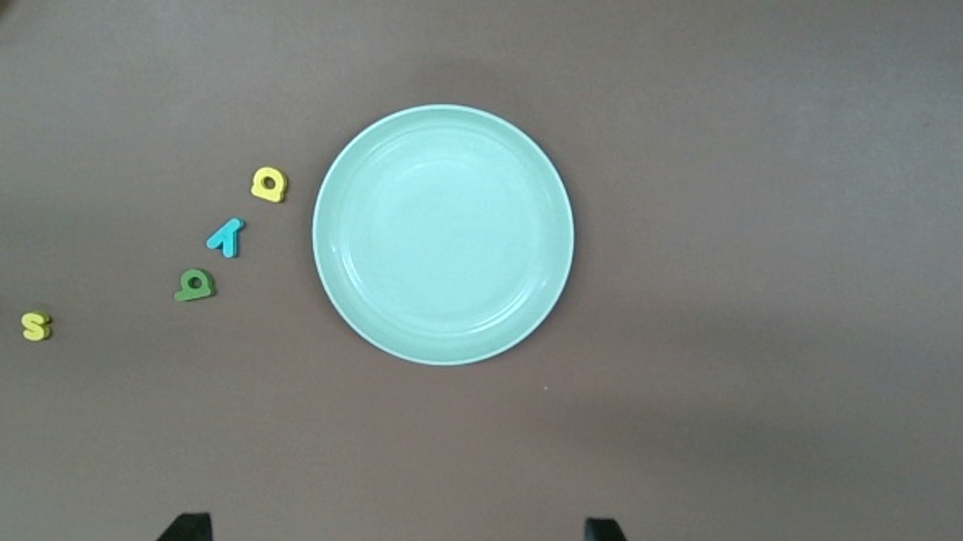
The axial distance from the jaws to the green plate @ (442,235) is 34.5 centimeters.
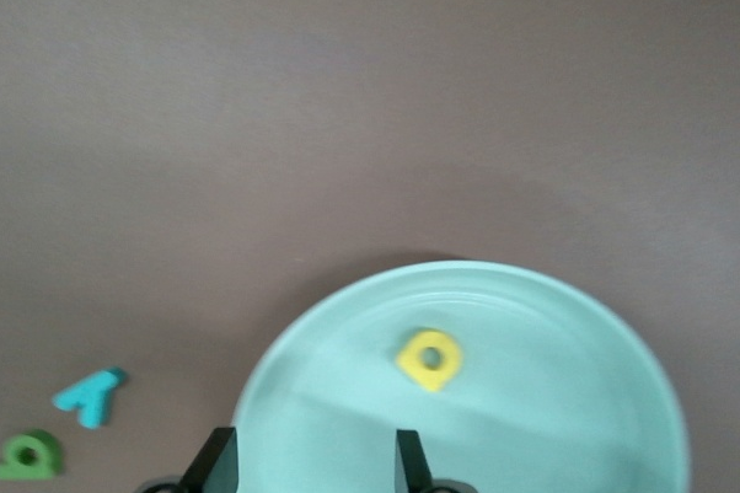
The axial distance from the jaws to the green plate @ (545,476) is 5.7 centimeters.
